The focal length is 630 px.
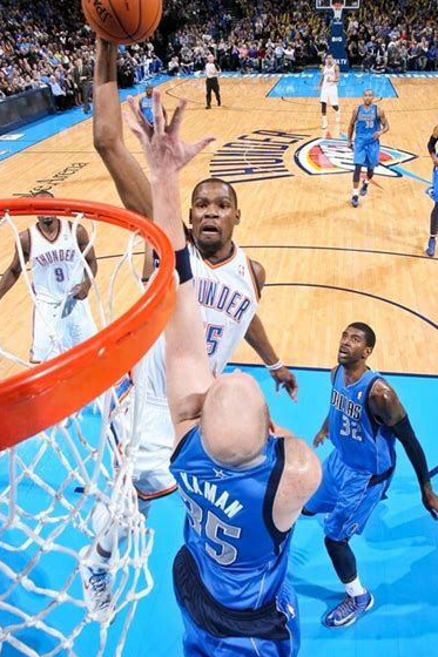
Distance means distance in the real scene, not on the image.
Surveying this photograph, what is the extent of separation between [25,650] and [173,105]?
16834 millimetres

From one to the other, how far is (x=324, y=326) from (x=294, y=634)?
4.19 meters

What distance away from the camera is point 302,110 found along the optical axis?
16.1 metres

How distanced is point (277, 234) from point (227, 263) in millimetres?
5134

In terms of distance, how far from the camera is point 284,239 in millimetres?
8273

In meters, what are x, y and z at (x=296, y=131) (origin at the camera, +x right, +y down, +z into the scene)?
(1.72, -4.35, 14.01)

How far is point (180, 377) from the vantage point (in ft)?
7.01

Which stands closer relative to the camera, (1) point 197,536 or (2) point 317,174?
(1) point 197,536

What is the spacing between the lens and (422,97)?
17372 mm

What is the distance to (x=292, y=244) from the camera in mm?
8118

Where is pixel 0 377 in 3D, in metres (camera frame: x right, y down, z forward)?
(-1.88, 0.42, 5.44)

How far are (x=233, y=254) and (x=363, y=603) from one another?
6.60 ft

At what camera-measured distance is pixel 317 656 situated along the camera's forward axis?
10.1ft

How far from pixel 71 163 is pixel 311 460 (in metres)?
11.5

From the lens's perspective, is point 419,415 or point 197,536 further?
point 419,415

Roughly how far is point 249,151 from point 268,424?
11.5 metres

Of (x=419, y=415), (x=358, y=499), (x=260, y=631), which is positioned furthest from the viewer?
(x=419, y=415)

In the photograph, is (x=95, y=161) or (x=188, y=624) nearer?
(x=188, y=624)

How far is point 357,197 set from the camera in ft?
30.7

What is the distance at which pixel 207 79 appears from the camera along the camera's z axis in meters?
16.4

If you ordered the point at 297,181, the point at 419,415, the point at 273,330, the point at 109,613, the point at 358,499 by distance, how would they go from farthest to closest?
the point at 297,181
the point at 273,330
the point at 419,415
the point at 358,499
the point at 109,613

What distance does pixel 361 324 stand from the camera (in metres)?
3.33

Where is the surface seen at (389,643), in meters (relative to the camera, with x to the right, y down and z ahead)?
(0.87, 1.61, 3.11)
